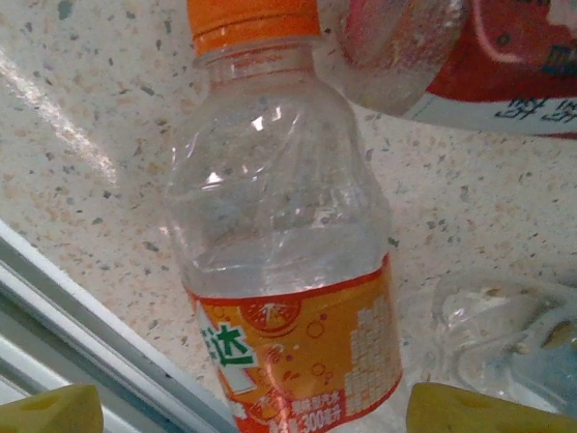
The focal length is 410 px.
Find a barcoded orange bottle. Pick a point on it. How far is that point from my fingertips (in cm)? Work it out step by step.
Where the fingertips would meet: at (253, 403), depth ≈ 9.3 cm
Barcoded orange bottle: at (279, 207), depth ≈ 9.0 cm
Ahead = object depth − fingertip depth = 9.0 − 9.3 = -0.3 cm
Right of the fingertips ≈ 0.6 cm
Down from the fingertips ≈ -4.5 cm
Total distance = √(ahead² + right² + down²) = √((-0.3)² + 0.6² + (-4.5)²) = 4.5 cm
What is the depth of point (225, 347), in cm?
10.1
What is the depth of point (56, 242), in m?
0.138
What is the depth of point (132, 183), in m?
0.129
